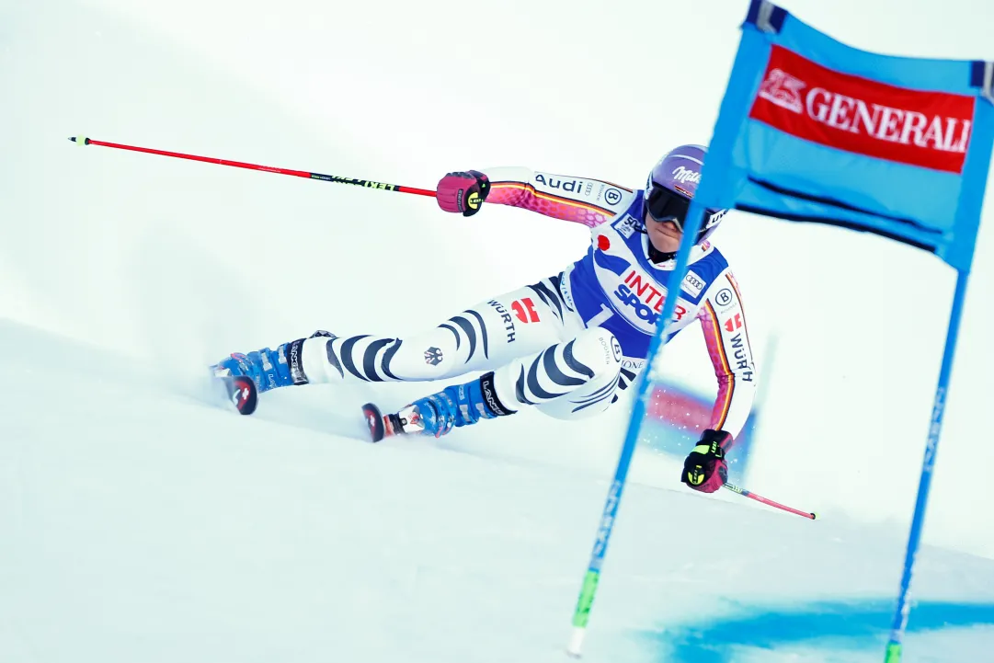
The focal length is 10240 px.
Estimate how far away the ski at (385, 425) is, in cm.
2826.5
